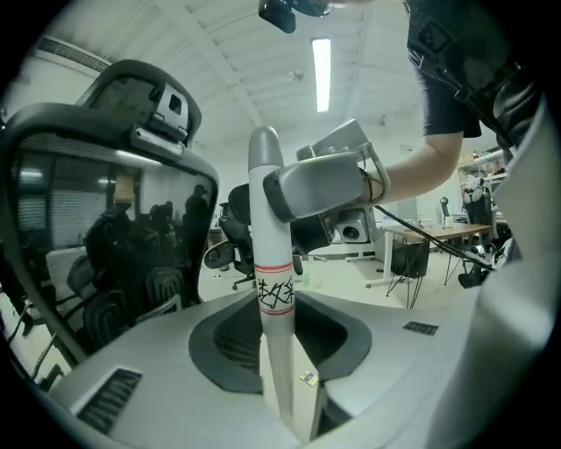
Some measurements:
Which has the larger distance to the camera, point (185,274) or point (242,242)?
point (242,242)
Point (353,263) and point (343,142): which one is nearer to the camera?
point (343,142)
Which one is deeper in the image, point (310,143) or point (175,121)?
point (310,143)
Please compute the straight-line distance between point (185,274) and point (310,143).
2.81 metres
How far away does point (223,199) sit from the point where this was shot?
2.88 metres
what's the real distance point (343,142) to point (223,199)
3.07 metres
